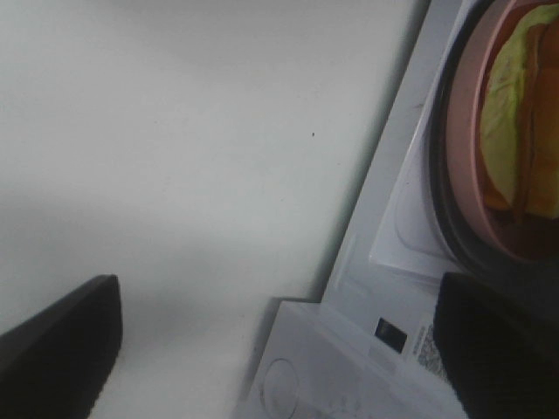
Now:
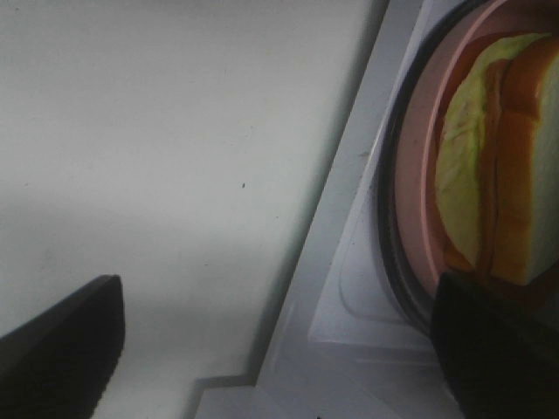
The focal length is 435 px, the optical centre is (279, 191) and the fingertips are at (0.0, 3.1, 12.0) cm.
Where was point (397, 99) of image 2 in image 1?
[448, 57]
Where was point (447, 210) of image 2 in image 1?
[489, 154]
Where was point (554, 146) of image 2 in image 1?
out of view
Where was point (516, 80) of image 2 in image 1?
[552, 42]
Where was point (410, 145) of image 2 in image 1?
[462, 93]
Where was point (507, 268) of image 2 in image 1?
[539, 204]
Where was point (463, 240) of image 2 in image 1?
[502, 181]
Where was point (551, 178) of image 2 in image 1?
out of view
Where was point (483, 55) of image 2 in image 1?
[524, 19]
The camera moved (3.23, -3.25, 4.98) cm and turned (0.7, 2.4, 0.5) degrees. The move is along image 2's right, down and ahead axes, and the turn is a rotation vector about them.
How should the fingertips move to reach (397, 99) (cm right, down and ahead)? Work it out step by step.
In image 1: (448, 57)
Lens distortion: small, but the parallax is too slight for a reliable depth
Depth by eye ≈ 25.0 cm
Right of the camera = (x - centre x) · depth / focal length = (397 - 279) · 25.0 / 435 = 6.8 cm
Down from the camera = (y - centre y) · depth / focal length = (99 - 191) · 25.0 / 435 = -5.3 cm
From the fingertips = (right, down, depth) - fingertips = (6.8, -5.3, 25.0) - (0.0, 3.1, 12.0) = (6.8, -8.4, 13.0) cm
Between the fingers? no
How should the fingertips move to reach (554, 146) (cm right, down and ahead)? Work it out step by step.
In image 1: out of view, so can't triangulate
Depth by eye ≈ 23.9 cm
Right of the camera ≈ 14.9 cm
Down from the camera ≈ -2.5 cm
From the fingertips = (right, down, depth) - fingertips = (14.9, -2.5, 23.9) - (0.0, 3.1, 12.0) = (14.9, -5.6, 11.9) cm
Between the fingers? no
